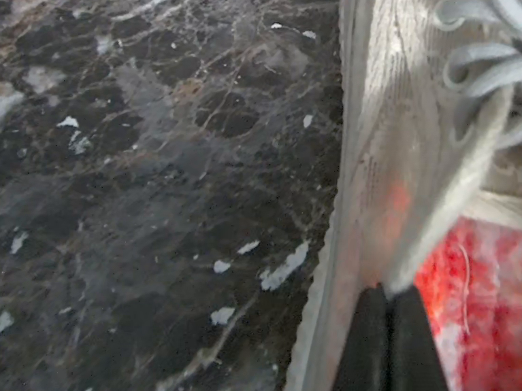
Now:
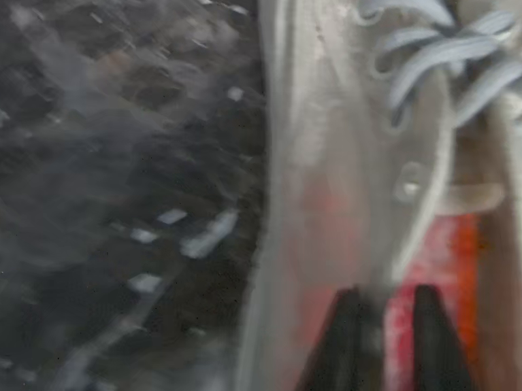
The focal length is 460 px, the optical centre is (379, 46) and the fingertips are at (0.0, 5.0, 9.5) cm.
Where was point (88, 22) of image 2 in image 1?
[164, 48]
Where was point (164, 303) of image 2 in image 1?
[239, 336]
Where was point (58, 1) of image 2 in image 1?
[135, 27]
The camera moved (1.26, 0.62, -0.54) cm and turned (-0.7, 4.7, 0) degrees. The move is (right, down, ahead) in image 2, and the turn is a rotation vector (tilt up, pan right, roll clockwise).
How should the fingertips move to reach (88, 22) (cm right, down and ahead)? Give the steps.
In image 1: (164, 48)
Lens distortion: small
With the camera's turn undone = (164, 48) rotated by (0.7, -4.7, 0) degrees = (116, 42)
Shift in x = 116 - 88 = 28 px
Pixels from centre = 116 - 379 = -263 px
Depth = (focal length · move right - pixels from centre · move ahead) / shift = (460 · 1.26 - (-263) · (-0.54)) / 28 = (579.6 - 142.02) / 28 = 437.58 / 28 = 15.6 cm
Right of the camera = (x - centre x) · depth / focal length = (88 - 379) · 15.6 / 460 = -9.9 cm
Down from the camera = (y - centre y) · depth / focal length = (22 - 46) · 15.6 / 460 = -0.8 cm
Offset = (right, down, depth) - fingertips = (-9.9, -0.8, 15.6) - (0.0, 5.0, 9.5) = (-9.9, -5.8, 6.1) cm
Between the fingers? no
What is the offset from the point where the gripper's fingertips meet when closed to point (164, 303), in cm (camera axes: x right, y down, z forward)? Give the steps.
In image 1: (239, 336)
Lens distortion: small
With the camera's turn undone = (239, 336) rotated by (0.7, -4.7, 0) degrees = (198, 336)
Shift in x = 198 - 164 = 34 px
Pixels from centre = 198 - 379 = -181 px
Depth = (focal length · move right - pixels from centre · move ahead) / shift = (460 · 1.26 - (-181) · (-0.54)) / 34 = (579.6 - 97.74) / 34 = 481.86 / 34 = 14.2 cm
Right of the camera ≈ -6.7 cm
Down from the camera ≈ 7.5 cm
Offset = (right, down, depth) - fingertips = (-6.7, 7.5, 14.2) - (0.0, 5.0, 9.5) = (-6.7, 2.5, 4.7) cm
Between the fingers? no
